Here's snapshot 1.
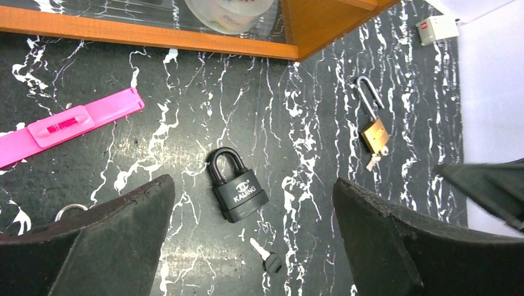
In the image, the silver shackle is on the right.
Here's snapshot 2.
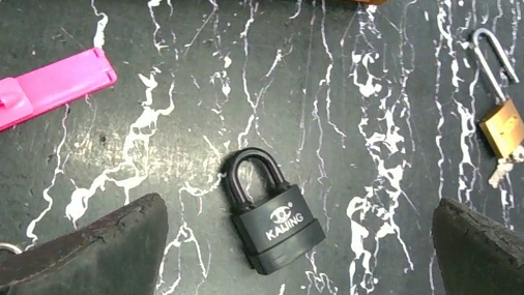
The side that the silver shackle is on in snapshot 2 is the right.
